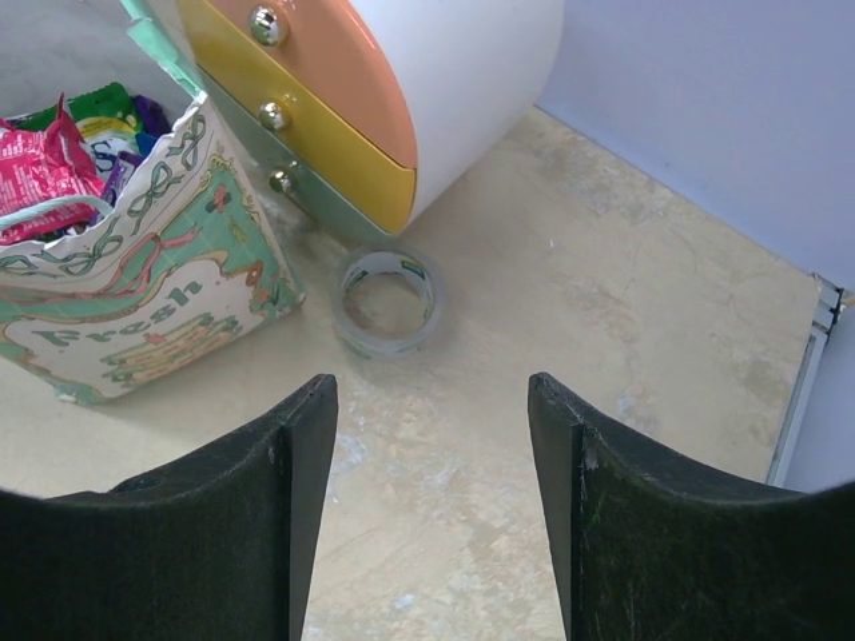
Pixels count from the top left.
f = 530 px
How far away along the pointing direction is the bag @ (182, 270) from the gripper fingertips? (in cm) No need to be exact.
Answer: 11
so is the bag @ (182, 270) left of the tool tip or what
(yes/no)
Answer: yes
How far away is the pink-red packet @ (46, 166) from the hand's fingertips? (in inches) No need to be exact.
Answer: 11
